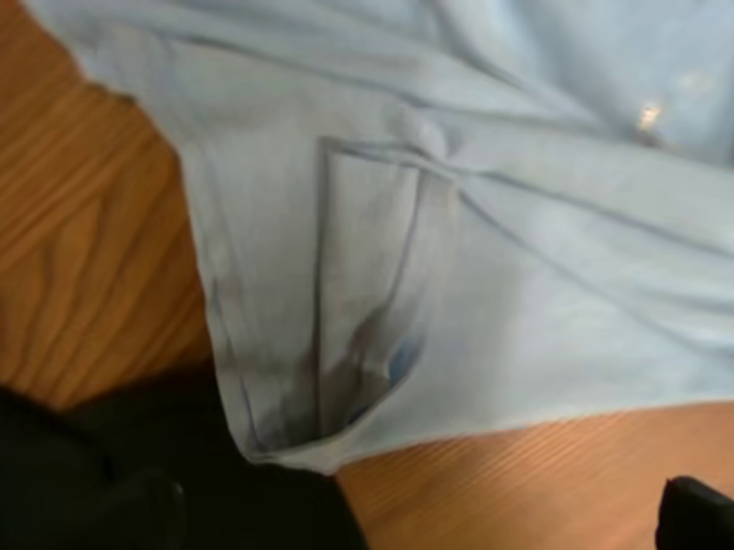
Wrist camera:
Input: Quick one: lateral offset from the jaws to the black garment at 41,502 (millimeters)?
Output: left by 167 mm
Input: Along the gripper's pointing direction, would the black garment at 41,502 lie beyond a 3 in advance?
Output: yep
